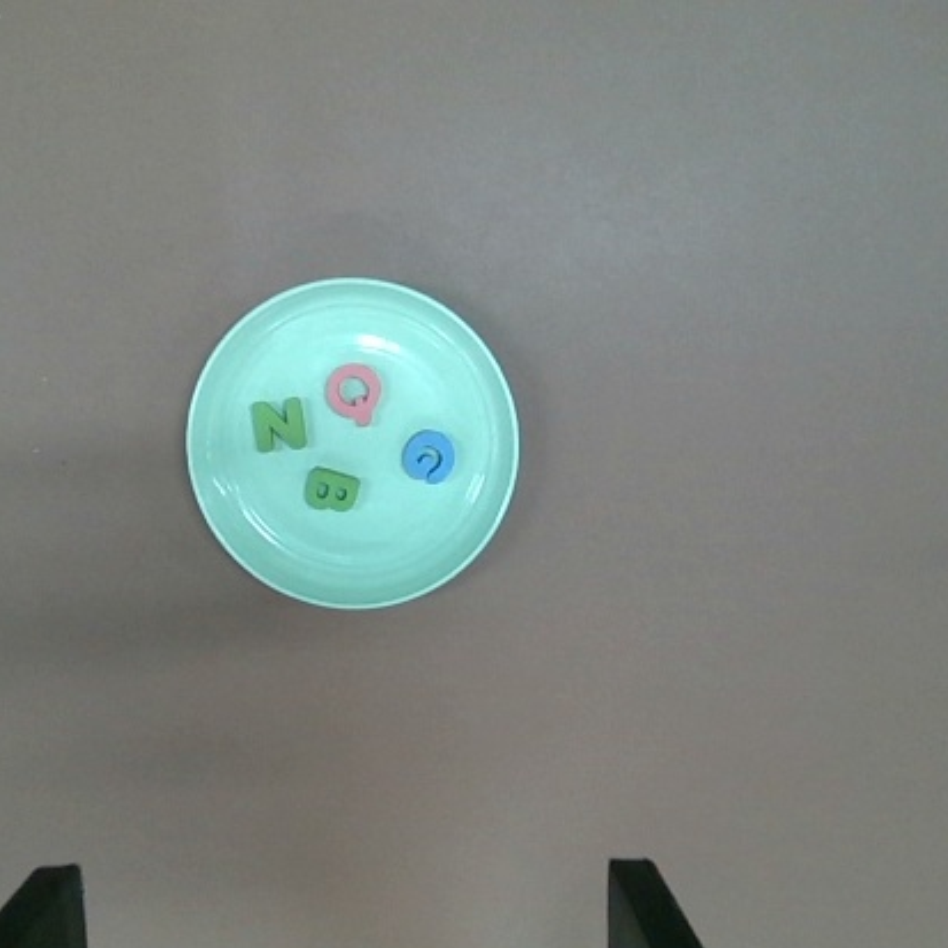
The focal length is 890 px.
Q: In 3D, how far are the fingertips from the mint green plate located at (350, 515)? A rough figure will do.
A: about 41 centimeters
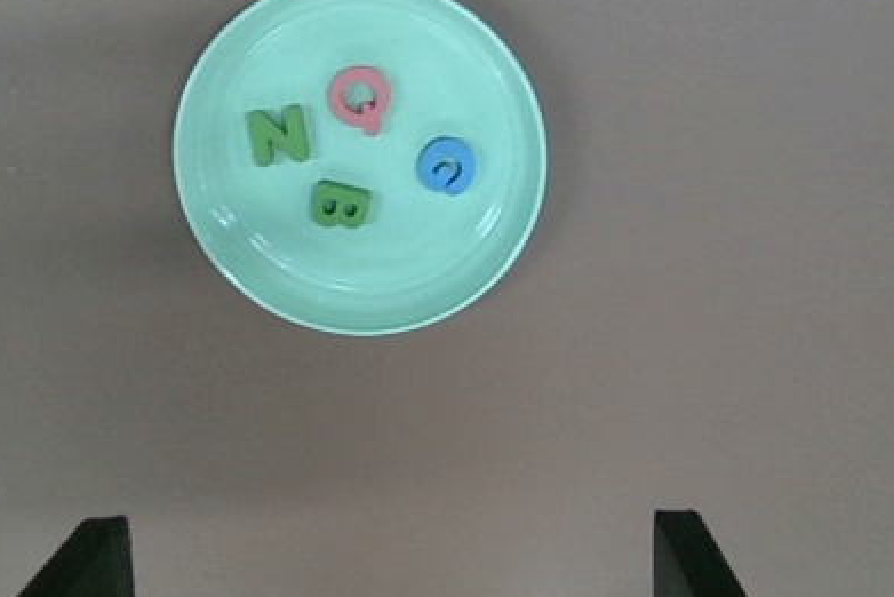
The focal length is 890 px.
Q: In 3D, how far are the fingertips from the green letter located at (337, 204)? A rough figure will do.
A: about 34 centimeters
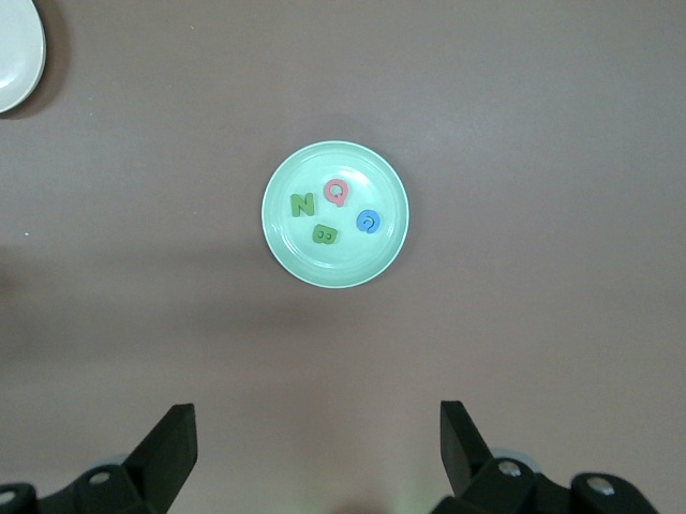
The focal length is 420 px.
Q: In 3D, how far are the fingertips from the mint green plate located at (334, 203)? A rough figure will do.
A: about 43 centimeters
